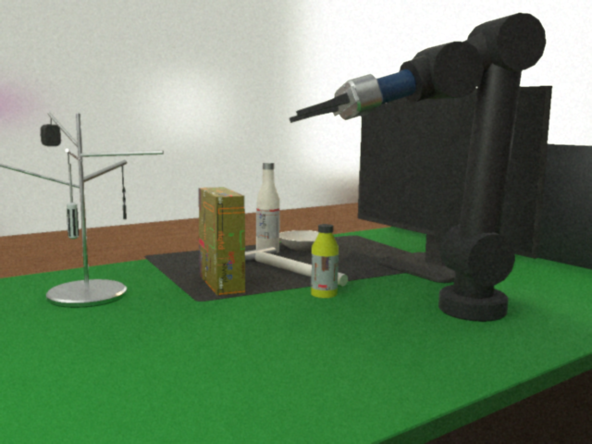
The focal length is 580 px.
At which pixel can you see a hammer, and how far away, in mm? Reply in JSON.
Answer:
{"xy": [285, 264], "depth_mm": 1321}

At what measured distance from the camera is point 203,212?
47.71 inches

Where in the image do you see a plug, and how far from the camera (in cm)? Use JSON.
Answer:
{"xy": [50, 135], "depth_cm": 114.0}

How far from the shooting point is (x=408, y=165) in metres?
1.397

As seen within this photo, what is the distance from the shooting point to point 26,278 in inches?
48.75

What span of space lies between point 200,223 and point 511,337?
656mm

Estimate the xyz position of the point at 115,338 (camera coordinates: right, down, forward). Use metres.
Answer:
(-0.284, 0.182, 0.915)

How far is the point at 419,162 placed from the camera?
1.366 meters

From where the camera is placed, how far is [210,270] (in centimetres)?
117.7

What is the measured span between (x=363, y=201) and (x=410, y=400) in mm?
866

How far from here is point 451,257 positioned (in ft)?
3.429

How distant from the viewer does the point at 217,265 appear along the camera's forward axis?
1.125m

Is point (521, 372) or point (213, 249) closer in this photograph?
point (521, 372)

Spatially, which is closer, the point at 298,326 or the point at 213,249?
the point at 298,326

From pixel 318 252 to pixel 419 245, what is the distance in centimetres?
58.1

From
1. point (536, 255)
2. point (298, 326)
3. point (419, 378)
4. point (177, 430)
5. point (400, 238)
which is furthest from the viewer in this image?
point (400, 238)

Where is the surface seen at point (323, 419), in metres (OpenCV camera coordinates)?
(0.032, 0.229, 0.676)

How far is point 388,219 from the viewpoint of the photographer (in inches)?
57.95

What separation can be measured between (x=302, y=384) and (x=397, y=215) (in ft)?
2.482

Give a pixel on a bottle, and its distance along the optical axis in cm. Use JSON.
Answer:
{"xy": [267, 211], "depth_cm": 147.3}

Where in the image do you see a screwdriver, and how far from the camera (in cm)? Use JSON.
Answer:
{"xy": [72, 212], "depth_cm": 100.0}
